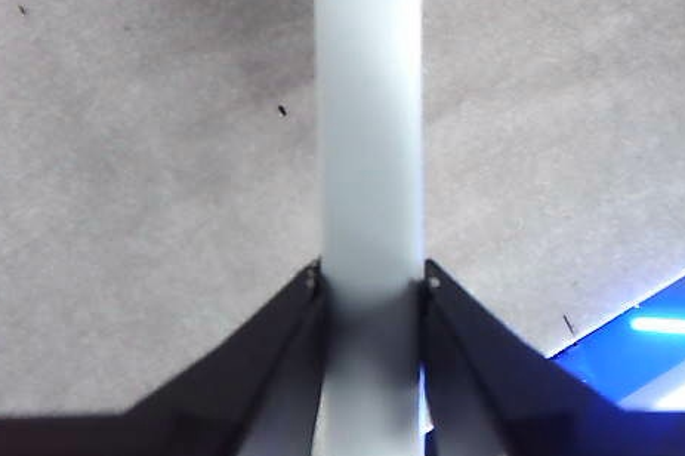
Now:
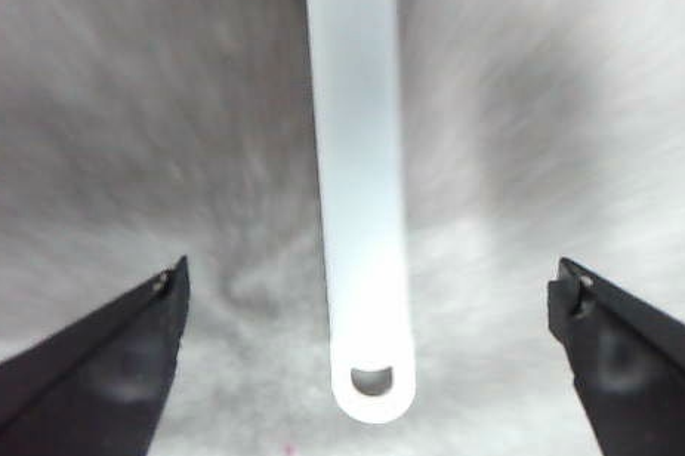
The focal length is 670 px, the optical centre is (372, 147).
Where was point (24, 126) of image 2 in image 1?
out of view
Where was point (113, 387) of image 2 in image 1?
on the gripper
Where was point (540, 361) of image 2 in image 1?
[492, 8]
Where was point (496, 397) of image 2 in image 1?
[474, 32]
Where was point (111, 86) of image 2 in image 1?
out of view
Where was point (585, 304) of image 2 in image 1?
on the gripper
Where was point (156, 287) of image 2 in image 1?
on the gripper
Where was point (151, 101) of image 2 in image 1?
out of view
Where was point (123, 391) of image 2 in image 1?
on the gripper
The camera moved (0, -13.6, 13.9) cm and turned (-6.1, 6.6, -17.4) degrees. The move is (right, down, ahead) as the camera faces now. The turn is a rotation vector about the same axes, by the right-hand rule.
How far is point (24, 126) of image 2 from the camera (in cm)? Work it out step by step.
Same point in image 1: out of view, so can't triangulate
Depth by eye ~ 14.7 cm
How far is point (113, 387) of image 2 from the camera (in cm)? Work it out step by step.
Same point in image 1: it moves with the camera, so can't triangulate
Depth by eye ~ 10.0 cm
